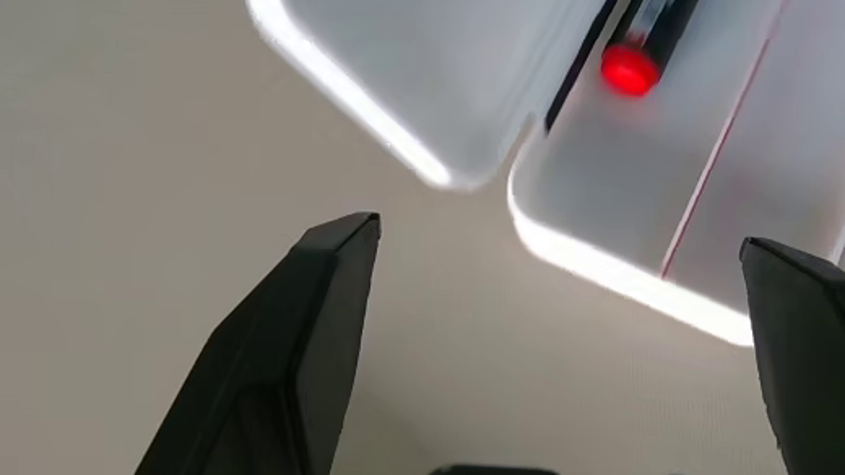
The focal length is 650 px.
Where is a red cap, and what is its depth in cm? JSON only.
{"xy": [629, 70], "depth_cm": 18.4}
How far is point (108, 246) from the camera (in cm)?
21.6
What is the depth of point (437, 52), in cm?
15.6
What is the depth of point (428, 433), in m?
0.175
